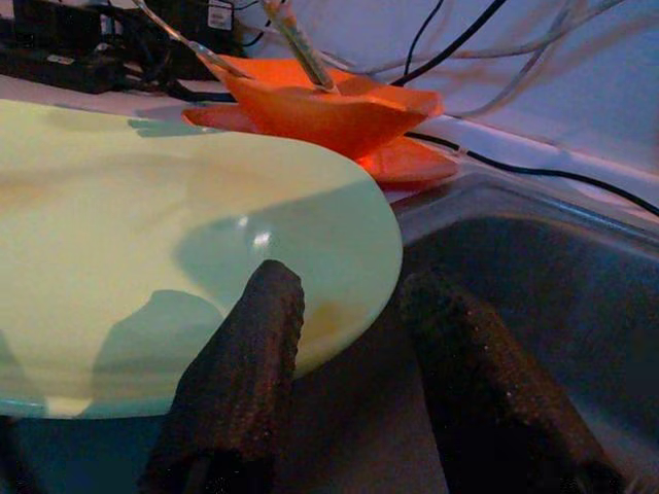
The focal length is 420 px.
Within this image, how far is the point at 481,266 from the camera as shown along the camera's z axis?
0.33m

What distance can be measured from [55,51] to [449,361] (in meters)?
0.50

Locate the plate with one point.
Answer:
(155, 206)

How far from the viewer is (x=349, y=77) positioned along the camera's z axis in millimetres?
404

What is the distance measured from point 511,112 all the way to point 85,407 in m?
0.46

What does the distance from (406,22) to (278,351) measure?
478mm

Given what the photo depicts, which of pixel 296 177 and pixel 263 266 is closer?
pixel 263 266

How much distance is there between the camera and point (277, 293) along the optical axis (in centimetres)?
8.4

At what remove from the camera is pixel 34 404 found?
0.08 m

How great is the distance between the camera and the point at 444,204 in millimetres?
312

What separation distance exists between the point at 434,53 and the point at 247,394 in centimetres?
46.3

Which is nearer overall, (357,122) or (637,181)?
(357,122)

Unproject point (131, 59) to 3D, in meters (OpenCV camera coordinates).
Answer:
(-0.226, -0.211, 0.467)

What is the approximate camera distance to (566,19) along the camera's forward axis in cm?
36.3

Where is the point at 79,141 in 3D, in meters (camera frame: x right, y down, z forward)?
(-0.134, -0.055, 0.220)

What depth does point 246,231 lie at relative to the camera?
18.0 centimetres

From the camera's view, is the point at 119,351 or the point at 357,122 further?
the point at 357,122

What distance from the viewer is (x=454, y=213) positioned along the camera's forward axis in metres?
0.30
